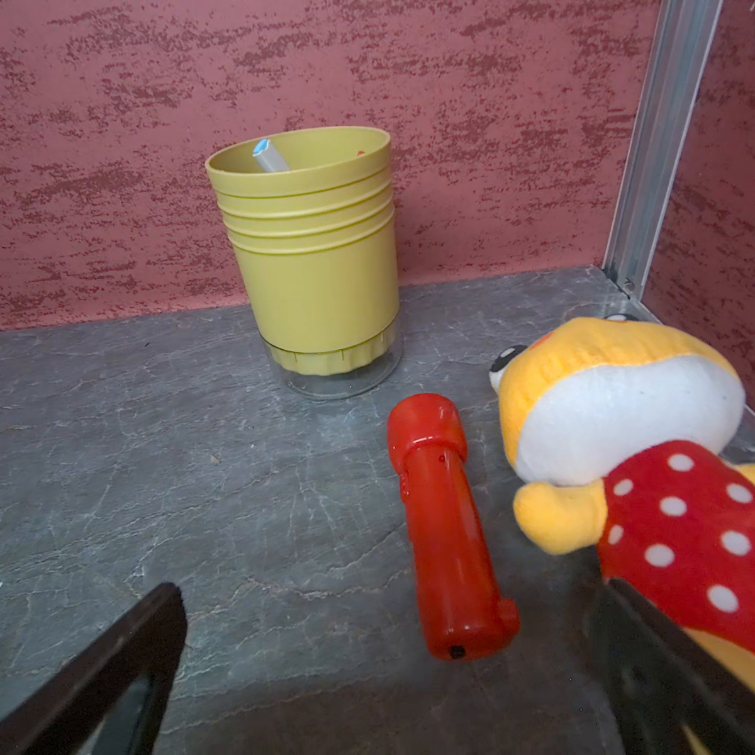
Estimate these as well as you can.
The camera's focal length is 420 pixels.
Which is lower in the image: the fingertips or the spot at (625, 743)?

the spot at (625, 743)

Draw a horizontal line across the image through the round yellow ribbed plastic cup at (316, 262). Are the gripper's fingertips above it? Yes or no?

no

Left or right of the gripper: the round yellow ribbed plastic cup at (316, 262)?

left

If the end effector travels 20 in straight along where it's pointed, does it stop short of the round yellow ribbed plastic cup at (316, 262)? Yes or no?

no

